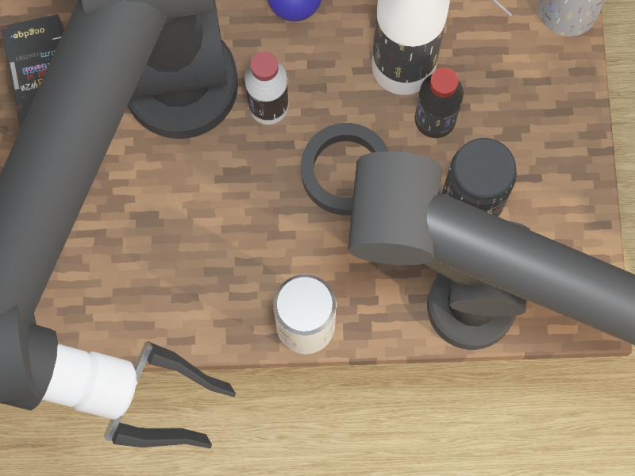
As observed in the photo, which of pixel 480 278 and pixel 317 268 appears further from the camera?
pixel 317 268

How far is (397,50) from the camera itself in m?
1.535

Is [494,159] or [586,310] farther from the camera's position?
[494,159]

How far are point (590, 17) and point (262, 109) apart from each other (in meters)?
0.397

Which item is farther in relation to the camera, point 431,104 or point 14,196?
point 431,104

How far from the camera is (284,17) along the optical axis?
65.00 inches

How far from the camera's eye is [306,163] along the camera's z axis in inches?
63.56

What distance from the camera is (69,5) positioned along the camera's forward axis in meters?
1.690

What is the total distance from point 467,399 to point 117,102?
1.098m

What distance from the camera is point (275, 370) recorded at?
7.242 feet

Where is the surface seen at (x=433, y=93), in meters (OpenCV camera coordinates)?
(0.128, -0.159, 1.542)

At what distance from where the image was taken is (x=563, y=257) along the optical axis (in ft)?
3.993

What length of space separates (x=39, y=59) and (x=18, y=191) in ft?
1.287

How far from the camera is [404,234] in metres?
1.194

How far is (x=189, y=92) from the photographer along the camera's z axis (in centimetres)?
158.5

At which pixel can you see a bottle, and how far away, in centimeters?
(267, 89), 155.2 centimeters

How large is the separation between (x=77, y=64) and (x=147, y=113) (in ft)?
1.272

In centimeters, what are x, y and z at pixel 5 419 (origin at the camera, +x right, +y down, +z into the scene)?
(-48.7, 28.3, 218.8)
